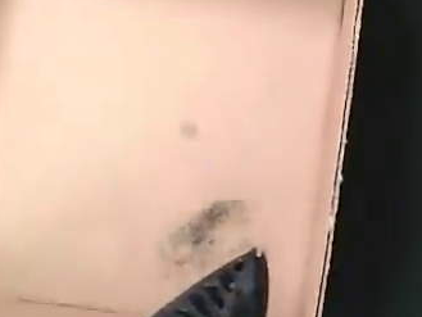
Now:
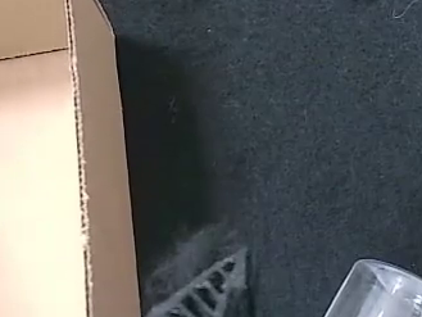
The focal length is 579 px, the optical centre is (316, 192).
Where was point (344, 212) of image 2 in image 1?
out of view
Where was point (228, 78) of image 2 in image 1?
out of view
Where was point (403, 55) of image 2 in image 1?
out of view
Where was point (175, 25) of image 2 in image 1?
out of view
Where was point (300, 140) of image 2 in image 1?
out of view
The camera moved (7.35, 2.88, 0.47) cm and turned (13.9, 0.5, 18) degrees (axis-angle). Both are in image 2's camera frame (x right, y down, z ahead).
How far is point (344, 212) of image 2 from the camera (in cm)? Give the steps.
Match in image 1: out of view, so can't triangulate
Depth by eye ≈ 20.7 cm
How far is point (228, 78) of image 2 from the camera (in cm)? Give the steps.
Match in image 1: out of view, so can't triangulate
Depth by eye ≈ 22.8 cm
